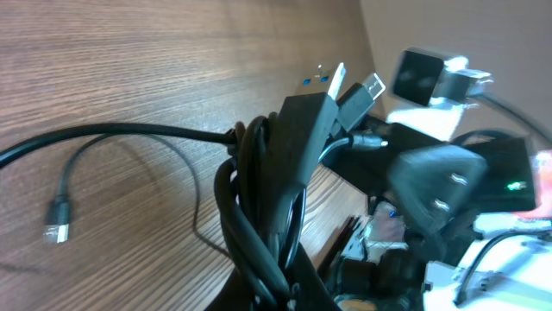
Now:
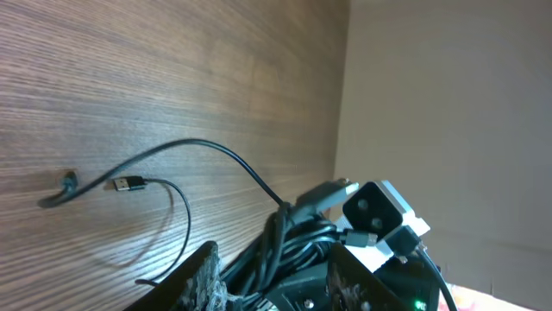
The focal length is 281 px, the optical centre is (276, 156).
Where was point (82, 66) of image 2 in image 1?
[146, 71]
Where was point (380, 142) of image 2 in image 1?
[419, 39]
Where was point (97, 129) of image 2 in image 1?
[177, 118]
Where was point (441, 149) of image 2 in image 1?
[491, 19]
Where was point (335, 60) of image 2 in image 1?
out of view
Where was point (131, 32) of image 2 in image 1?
[166, 26]
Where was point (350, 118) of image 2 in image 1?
[379, 29]
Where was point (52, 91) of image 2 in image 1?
[136, 98]
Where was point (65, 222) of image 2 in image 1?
[187, 197]
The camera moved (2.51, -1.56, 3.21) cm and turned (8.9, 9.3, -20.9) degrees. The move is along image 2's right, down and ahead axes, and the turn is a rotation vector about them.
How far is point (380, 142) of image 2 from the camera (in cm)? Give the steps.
Same point in image 1: (419, 39)
Lens distortion: small
Without the rotation = (419, 39) rotated by (-8.9, -9.3, 20.9) degrees = (383, 137)
Shift in y = 137 - 142 = -5 px, too small to triangulate
Estimated depth: about 79.7 cm
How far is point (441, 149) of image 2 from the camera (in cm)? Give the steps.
Same point in image 1: (491, 19)
Lens distortion: small
Without the rotation = (491, 19) rotated by (-8.9, -9.3, 20.9) degrees = (442, 144)
Shift in y = 144 - 149 = -5 px, too small to triangulate
Estimated depth: about 72.6 cm
